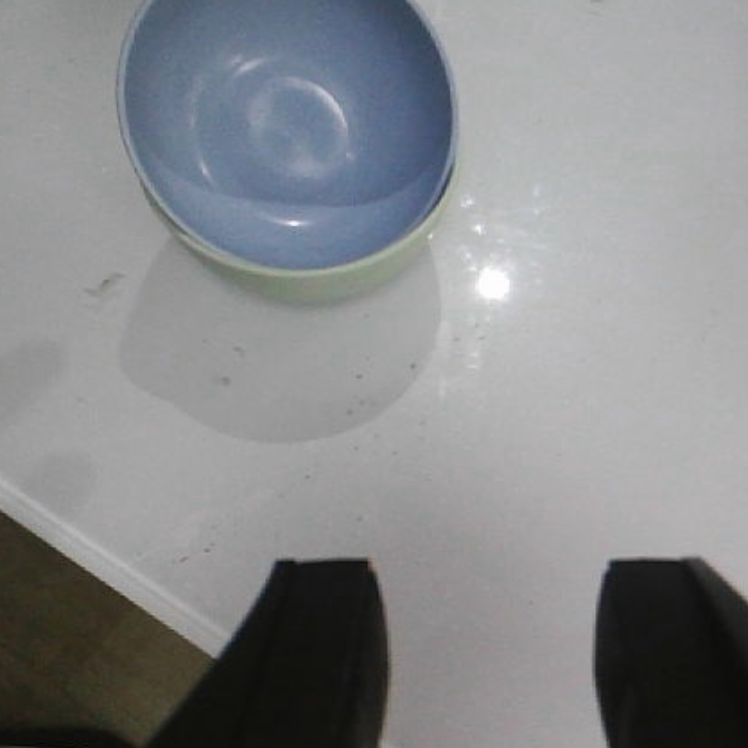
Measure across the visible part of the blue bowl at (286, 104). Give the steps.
Actual size: about 13.3 cm
Edge pixels: (121, 124), (454, 124)
Size in the image = 454 - 121 = 333 px
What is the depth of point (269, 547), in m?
0.36
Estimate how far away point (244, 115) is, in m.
0.40
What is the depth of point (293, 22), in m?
0.39
